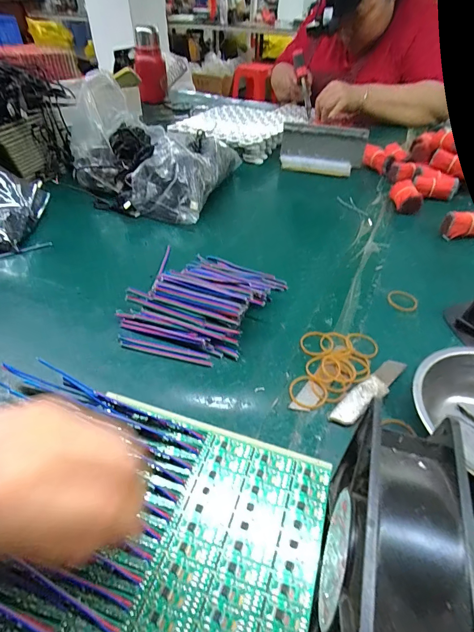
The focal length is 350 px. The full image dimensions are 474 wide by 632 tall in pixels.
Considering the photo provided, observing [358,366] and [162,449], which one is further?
[358,366]

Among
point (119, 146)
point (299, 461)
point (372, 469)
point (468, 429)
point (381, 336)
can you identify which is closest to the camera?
point (372, 469)

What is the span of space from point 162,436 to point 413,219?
52.0cm

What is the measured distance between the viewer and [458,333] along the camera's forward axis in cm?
37.6

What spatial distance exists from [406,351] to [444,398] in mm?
65

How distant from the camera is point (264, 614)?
0.195 meters

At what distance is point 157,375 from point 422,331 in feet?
0.927

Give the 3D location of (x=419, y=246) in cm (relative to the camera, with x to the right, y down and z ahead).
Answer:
(26.4, -10.1, 50.2)

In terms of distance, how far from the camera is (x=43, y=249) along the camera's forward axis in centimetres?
48.4

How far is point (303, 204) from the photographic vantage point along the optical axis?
586mm

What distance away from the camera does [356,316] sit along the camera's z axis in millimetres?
392

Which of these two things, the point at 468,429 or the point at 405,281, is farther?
the point at 405,281

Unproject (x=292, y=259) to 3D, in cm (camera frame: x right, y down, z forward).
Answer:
(7.6, -7.8, 47.6)

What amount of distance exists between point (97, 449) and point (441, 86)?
3.763 ft

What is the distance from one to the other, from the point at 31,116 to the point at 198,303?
49.7cm

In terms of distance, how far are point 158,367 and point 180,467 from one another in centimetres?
10.6

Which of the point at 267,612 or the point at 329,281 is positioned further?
the point at 329,281

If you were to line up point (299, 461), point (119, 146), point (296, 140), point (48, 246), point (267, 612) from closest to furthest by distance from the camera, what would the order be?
point (267, 612), point (299, 461), point (48, 246), point (119, 146), point (296, 140)

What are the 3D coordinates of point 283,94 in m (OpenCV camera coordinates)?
(0.170, -0.812, 1.270)

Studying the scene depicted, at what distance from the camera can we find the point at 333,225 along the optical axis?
0.540 metres

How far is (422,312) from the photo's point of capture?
398 mm

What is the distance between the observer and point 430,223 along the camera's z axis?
0.553m

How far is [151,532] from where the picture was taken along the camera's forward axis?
22.6 centimetres
